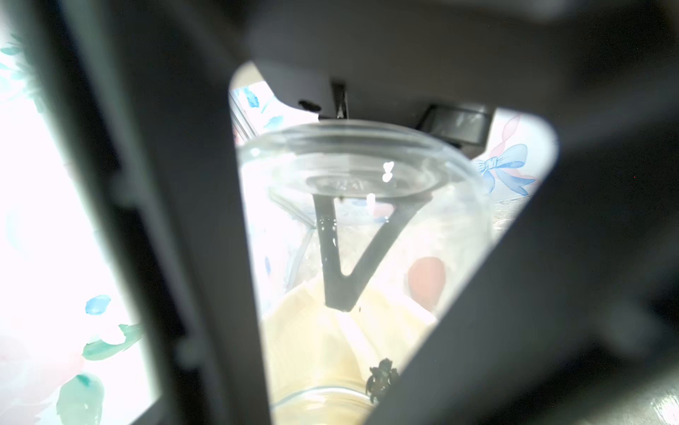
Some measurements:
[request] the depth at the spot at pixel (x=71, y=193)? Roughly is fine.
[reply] 0.35 m
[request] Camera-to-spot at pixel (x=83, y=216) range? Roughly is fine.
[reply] 0.36 m
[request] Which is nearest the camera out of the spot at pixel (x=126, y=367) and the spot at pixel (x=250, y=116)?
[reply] The spot at pixel (x=126, y=367)
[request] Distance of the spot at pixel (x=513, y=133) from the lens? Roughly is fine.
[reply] 0.52 m
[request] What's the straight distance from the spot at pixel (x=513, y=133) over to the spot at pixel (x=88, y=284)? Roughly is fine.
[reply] 0.82 m
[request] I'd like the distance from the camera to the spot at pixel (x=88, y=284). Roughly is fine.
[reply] 0.35 m
